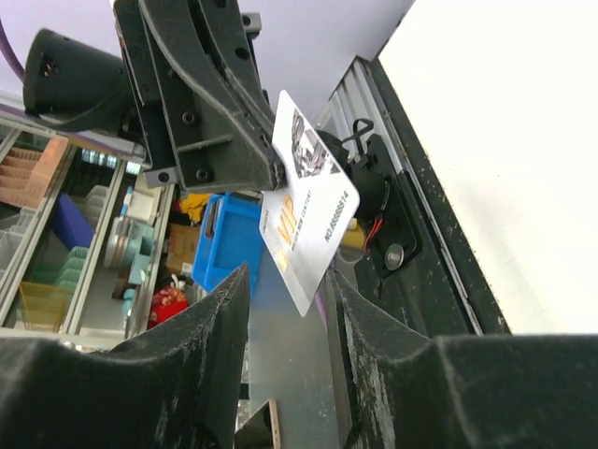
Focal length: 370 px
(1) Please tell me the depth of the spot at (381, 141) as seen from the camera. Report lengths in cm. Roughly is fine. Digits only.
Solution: 49
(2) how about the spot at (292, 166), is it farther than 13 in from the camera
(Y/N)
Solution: N.
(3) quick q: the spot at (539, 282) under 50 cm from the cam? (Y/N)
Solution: Y.
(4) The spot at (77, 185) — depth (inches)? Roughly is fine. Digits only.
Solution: 95
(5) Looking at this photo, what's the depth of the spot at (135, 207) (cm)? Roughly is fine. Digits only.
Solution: 237
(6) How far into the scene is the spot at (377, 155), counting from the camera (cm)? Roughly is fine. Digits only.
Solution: 49
